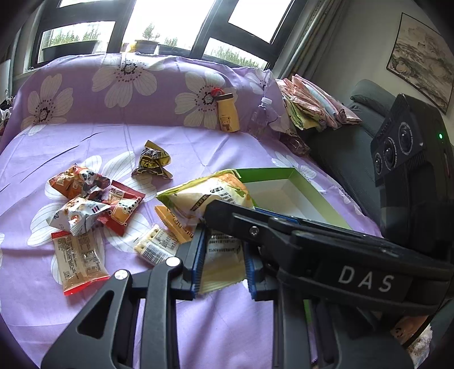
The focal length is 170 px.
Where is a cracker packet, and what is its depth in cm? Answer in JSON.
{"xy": [186, 200], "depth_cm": 10.9}
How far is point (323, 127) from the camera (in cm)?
80.0
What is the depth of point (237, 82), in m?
0.605
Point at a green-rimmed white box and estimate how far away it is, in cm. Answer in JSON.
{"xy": [278, 190], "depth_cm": 41.6}
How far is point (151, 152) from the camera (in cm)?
28.8
